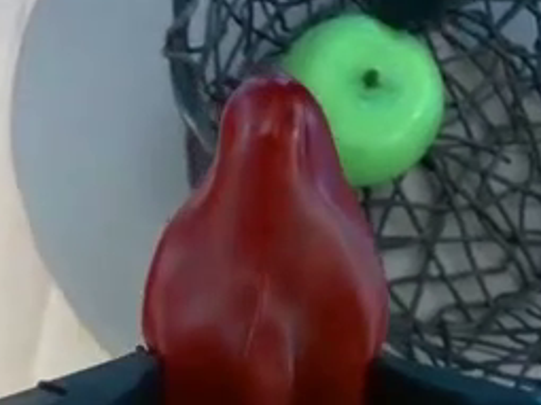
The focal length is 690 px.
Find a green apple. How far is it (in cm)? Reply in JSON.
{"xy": [365, 71], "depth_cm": 30.5}
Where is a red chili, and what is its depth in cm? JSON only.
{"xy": [268, 287], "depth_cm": 10.0}
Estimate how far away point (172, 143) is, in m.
0.373
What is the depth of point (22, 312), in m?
0.338
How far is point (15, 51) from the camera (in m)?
0.368
